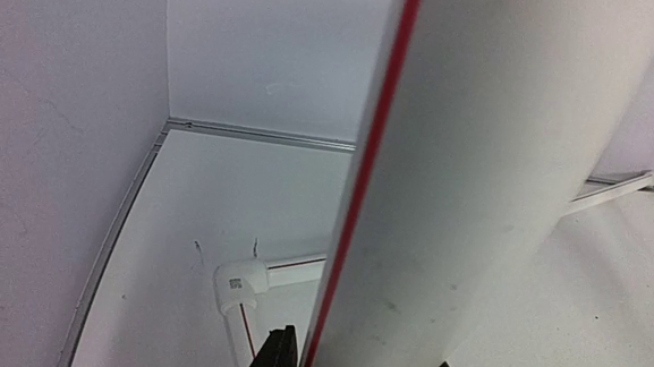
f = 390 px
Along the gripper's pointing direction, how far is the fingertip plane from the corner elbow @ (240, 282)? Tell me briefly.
That'd be 0.19 m.

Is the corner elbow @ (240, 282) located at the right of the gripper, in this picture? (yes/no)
no

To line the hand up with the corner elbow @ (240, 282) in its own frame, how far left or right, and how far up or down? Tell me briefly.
You'd move 0.11 m left and 0.17 m down.

